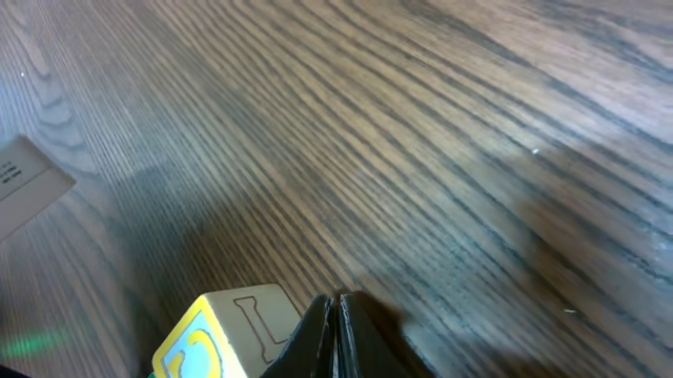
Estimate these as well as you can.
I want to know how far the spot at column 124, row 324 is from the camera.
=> Approximately 16 cm.
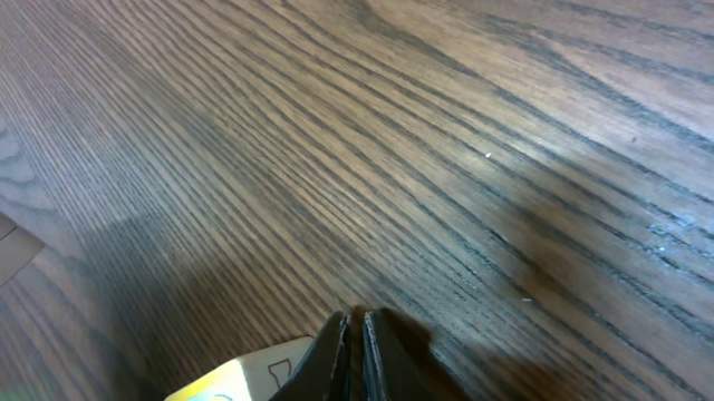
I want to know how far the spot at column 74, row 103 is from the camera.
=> Approximately 19 cm.
